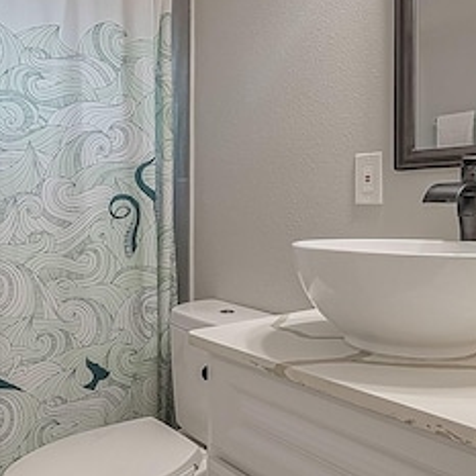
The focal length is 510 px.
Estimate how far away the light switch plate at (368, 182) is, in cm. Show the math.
Edges: (368, 152), (368, 205)
Actual size ≈ 12.4 cm
Size in the image = 205 − 152 = 53 px
Distance = focal length × actual size / size in the image = 510 × 12.4 / 53 = 119.3 cm
